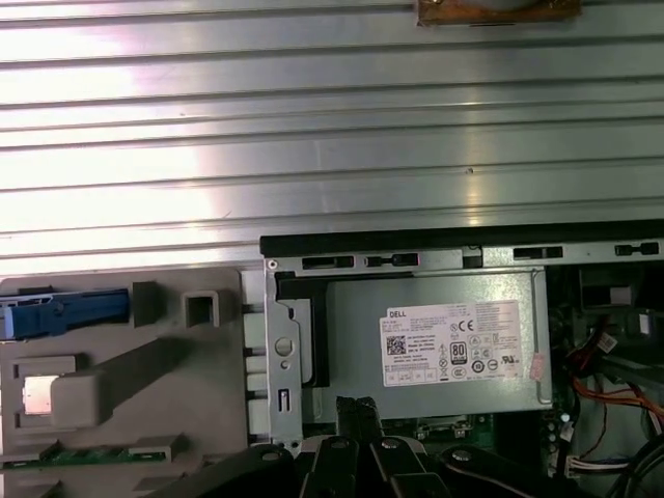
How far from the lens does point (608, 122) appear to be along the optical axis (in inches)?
15.39

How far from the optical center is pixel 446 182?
38.6cm

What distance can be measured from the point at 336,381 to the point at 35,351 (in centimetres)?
30.4

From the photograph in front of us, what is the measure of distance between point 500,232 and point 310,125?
230mm

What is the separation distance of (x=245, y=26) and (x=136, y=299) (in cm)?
26.9

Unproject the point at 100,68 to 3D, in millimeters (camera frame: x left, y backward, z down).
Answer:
(218, -381, -173)

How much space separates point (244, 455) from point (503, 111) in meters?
0.389

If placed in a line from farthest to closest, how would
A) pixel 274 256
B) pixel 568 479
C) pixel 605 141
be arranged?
pixel 605 141 → pixel 568 479 → pixel 274 256

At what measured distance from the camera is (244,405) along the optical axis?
1.213ft

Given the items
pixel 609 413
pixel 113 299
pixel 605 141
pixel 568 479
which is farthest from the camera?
pixel 605 141

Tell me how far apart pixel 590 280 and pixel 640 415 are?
0.206 metres

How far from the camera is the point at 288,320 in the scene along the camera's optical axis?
0.207 meters

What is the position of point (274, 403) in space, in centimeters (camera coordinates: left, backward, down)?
(2.9, -20.5, 7.5)

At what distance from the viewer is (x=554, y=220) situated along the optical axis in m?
0.387

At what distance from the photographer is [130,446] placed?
0.361 metres

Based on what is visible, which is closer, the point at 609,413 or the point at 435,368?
the point at 435,368

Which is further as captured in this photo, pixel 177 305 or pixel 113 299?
pixel 177 305

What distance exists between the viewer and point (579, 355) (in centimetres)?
32.4

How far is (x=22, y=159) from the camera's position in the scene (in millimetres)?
378

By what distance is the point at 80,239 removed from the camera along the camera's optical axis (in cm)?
37.7

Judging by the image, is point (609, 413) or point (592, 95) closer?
point (609, 413)

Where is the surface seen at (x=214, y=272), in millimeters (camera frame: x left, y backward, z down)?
(107, -373, 17)

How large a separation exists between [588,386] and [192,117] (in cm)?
42.3
